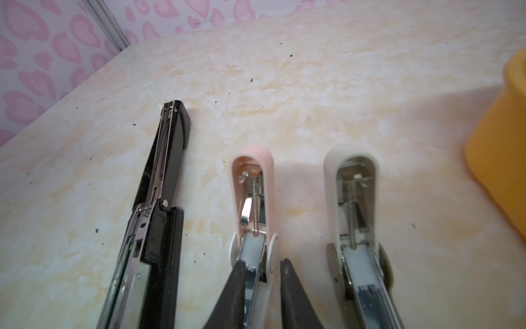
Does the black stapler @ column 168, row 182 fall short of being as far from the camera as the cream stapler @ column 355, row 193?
No

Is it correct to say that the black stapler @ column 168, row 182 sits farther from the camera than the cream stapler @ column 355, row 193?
Yes

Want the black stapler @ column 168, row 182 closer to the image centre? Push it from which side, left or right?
Left

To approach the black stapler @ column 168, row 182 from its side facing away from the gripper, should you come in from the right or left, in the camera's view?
Left

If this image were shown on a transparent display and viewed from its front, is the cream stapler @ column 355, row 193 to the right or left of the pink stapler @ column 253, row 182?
Right

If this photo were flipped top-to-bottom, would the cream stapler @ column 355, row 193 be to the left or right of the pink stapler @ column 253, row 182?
Right

